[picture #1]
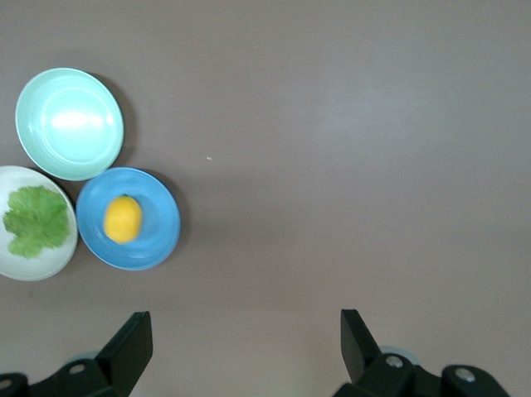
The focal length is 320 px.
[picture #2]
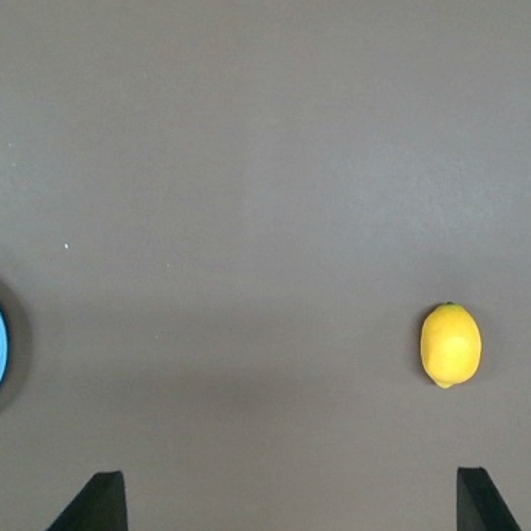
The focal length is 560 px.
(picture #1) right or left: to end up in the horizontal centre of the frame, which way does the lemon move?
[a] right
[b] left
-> a
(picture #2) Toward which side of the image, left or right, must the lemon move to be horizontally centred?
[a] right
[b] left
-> b
